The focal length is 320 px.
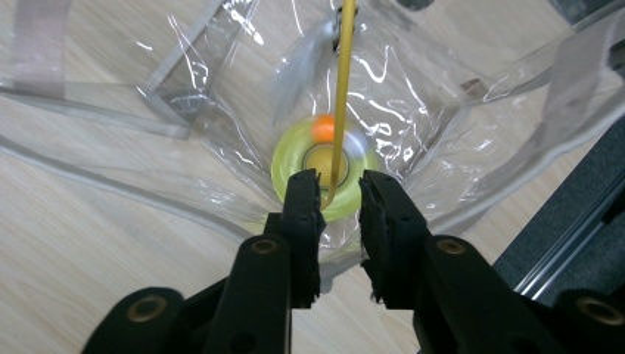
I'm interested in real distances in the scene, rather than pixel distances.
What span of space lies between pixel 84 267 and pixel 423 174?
0.332 meters

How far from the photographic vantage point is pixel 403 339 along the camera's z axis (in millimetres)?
326

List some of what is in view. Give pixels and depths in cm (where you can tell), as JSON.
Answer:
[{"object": "dark metal rail", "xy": [560, 242], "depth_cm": 102.4}, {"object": "thin yellow stick", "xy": [342, 89]}, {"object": "small orange ball", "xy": [323, 129]}]

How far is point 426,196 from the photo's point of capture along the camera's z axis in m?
0.318

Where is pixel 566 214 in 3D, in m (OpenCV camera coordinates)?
(0.817, 0.122, 1.019)

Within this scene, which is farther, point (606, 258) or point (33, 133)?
point (606, 258)

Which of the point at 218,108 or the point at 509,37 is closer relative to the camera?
the point at 218,108

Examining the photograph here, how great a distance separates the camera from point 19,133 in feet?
0.924

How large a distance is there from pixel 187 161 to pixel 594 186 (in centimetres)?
125.3

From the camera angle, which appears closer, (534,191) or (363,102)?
(363,102)

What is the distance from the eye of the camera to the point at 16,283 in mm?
290

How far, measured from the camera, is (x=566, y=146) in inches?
4.23

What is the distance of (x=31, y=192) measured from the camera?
28.6 centimetres

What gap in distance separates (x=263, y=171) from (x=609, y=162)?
4.034ft

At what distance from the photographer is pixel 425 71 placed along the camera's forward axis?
1.019 ft

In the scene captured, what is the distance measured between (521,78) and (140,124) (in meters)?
0.370

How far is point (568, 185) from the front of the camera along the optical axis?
101.3 centimetres

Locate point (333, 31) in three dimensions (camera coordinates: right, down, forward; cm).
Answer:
(2.0, -13.4, 29.6)
